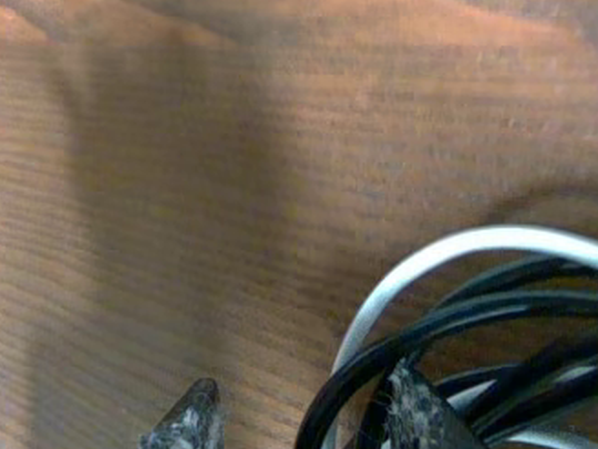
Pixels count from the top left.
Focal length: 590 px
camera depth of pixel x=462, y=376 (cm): 11.1
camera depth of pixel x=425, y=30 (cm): 13.2
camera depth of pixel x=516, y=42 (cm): 12.2
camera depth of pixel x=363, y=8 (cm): 14.1
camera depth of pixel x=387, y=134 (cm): 13.2
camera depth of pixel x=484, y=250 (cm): 11.4
